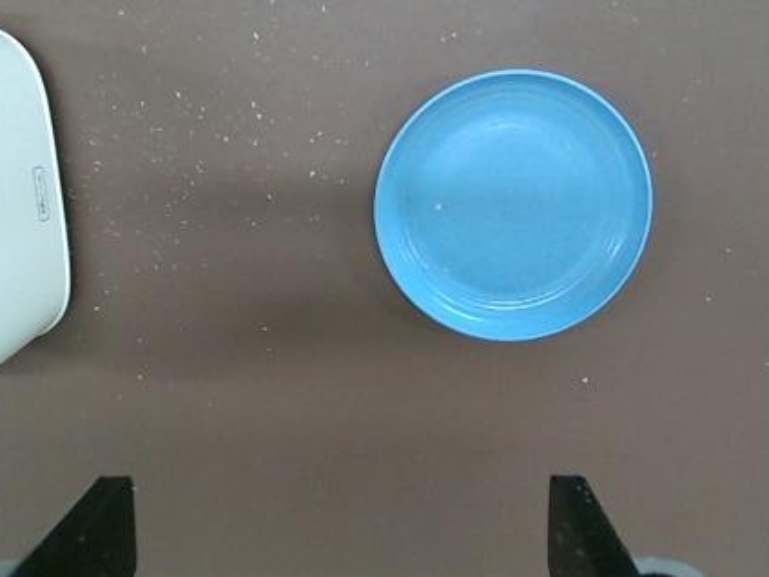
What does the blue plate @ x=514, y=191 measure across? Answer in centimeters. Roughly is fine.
20 centimeters

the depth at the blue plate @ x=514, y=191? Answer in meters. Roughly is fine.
0.52 meters

